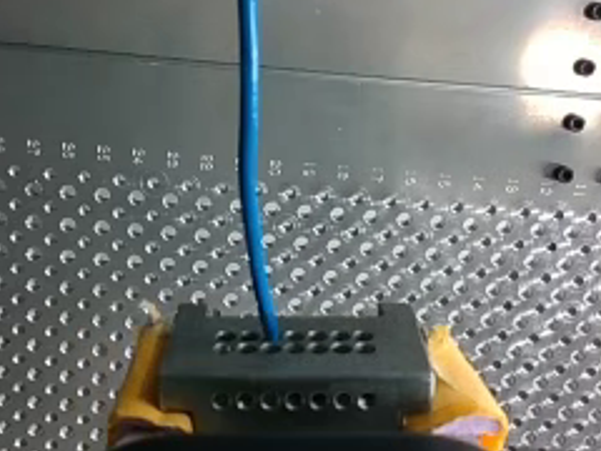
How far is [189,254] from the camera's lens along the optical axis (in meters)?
0.454

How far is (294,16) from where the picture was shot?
416mm

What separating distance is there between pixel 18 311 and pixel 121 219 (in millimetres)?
89

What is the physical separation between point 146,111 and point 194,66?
3.7cm

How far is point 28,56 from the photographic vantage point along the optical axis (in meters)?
0.418

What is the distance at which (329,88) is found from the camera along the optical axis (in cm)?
42.8

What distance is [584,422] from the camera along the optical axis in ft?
1.618

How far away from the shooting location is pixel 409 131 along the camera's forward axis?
0.436m

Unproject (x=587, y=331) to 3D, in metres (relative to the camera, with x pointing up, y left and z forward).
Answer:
(-0.067, -0.179, 0.476)

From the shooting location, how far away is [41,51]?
418 mm

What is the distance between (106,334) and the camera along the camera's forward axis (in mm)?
465

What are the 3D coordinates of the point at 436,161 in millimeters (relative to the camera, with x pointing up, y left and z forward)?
(37, -79, 442)

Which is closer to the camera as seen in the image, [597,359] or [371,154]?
[371,154]

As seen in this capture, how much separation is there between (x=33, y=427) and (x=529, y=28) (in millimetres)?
389

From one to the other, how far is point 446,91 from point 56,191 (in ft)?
0.763

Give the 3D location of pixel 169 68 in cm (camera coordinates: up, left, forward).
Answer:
(8.7, 7.3, 42.2)

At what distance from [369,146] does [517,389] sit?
18.7 centimetres

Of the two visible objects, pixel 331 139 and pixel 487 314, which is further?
pixel 487 314

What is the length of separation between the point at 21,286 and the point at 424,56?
27.4 centimetres

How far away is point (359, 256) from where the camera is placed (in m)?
0.456
